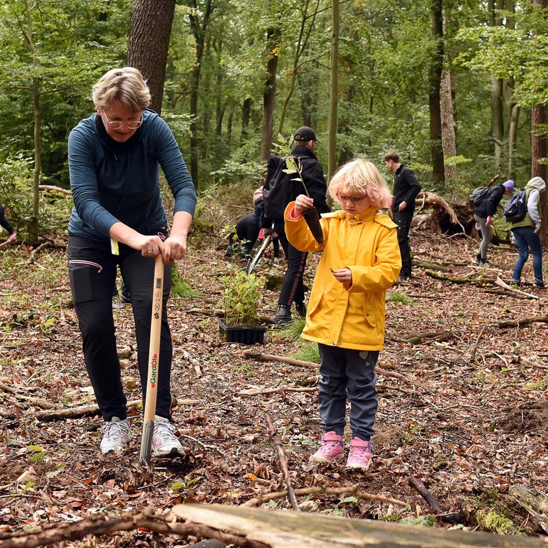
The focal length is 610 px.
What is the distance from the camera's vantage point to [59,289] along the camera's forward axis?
8.68 meters

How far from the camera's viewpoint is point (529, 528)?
116 inches

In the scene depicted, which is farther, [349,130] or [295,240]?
[349,130]

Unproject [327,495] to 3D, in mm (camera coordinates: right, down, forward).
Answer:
(276, 1151, 3154)

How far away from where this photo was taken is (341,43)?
20.4 m

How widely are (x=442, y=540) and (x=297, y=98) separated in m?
30.1

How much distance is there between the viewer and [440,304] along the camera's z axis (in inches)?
391

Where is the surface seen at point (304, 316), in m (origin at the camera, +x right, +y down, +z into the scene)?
(0.39, 0.54, 7.80)

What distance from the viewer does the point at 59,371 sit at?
5.38 metres

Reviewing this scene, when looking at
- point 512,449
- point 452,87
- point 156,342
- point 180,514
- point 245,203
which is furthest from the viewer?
point 452,87

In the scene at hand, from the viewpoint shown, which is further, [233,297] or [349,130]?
[349,130]

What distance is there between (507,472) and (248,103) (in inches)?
1180

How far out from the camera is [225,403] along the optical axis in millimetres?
4895

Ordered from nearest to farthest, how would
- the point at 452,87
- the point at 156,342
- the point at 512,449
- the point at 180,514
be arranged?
the point at 180,514 < the point at 156,342 < the point at 512,449 < the point at 452,87

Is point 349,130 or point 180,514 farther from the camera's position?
point 349,130

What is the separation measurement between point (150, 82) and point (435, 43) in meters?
13.9

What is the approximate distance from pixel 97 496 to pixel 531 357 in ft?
17.3

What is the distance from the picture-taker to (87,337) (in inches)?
140

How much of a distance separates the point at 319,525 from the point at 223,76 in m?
30.5

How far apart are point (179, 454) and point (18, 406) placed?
166cm

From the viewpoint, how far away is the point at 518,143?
1219 inches

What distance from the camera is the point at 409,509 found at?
3.07 metres

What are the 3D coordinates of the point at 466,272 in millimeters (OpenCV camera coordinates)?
(4048, -22, 12797)
